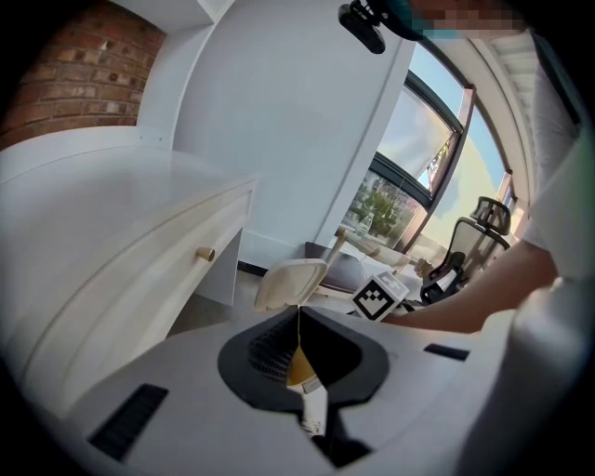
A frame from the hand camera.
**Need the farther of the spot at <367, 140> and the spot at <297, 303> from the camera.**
The spot at <367, 140>

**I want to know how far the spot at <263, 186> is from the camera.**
0.735 metres

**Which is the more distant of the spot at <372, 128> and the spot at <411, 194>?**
The spot at <411, 194>

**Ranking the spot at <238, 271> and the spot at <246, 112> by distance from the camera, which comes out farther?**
The spot at <238, 271>

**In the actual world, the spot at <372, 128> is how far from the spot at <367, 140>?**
0.075 metres

